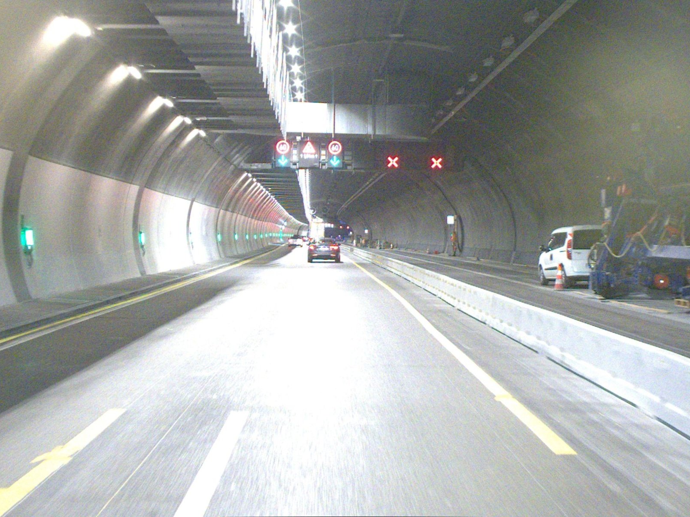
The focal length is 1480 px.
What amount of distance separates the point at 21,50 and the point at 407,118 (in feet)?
104

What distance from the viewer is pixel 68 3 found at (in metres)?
24.5

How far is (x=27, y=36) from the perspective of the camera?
24344mm

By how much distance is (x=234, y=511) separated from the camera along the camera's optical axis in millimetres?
8166

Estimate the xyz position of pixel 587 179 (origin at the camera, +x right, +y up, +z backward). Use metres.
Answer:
(9.57, 3.11, -58.33)

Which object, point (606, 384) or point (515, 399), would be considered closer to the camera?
point (515, 399)

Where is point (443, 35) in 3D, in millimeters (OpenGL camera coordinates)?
(3213, 7186, -47970)

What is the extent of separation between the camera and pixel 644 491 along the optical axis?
8908mm

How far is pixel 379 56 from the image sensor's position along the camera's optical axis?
54694 millimetres

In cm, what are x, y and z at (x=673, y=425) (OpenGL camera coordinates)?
(268, -135, -1205)

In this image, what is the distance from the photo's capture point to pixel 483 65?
52554 mm

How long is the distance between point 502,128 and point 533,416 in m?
54.8

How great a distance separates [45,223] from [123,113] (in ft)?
19.0

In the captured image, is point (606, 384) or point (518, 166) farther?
point (518, 166)

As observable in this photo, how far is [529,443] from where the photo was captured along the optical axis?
10833 mm

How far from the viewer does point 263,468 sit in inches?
383

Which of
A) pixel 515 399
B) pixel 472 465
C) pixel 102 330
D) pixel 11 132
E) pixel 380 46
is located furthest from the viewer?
pixel 380 46

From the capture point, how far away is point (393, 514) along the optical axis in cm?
815

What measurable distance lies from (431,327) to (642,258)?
47.2 feet

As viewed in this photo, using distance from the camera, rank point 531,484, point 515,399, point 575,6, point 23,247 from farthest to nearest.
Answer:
point 575,6, point 23,247, point 515,399, point 531,484

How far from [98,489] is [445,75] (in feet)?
167

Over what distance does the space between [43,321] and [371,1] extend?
20470mm

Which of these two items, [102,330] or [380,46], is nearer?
[102,330]
